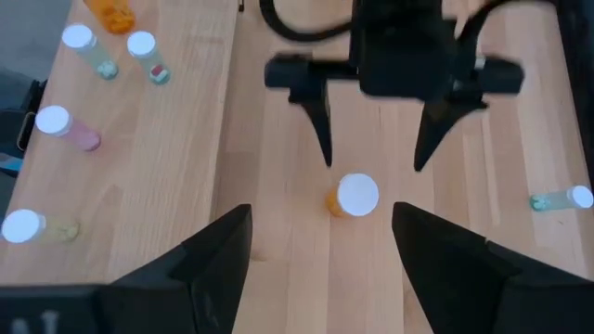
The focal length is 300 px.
Operator: find the forward offset of the small pink bottle at 57,123 from the fingertips along the gripper's axis
(1) 6.4 in
(2) 3.1 in
Robot: (1) 6.4 in
Operator: Which way is the small pink bottle at 57,123 from the fingertips, left or right, and how far?
(1) 8.8 in right
(2) 8.8 in left
Robot: (2) 8.8 in left
Operator: What move in the plane perpendicular to the gripper's axis makes the tool tip face the wide orange bottle at 122,22 head-on?
(1) 8.6 in right, then 3.5 in down
(2) 8.6 in left, then 3.5 in up
(3) 8.6 in right, then 3.5 in up
(4) 8.6 in left, then 3.5 in down
Robot: (2) 8.6 in left, then 3.5 in up
Operator: how much to nudge the hand left or right for the cap at 357,186
(1) 2.1 in left
(2) 2.1 in right
Robot: (2) 2.1 in right
Operator: How far does the arm still need to advance before the fingertips are even with the wide orange bottle at 122,22?
(1) 6.0 in
(2) 3.1 in
(3) 11.5 in
Robot: (3) 11.5 in
Operator: Compute the depth of the cap at 357,186 in camera coordinates.
(1) 19.4 in
(2) 12.5 in
Robot: (2) 12.5 in
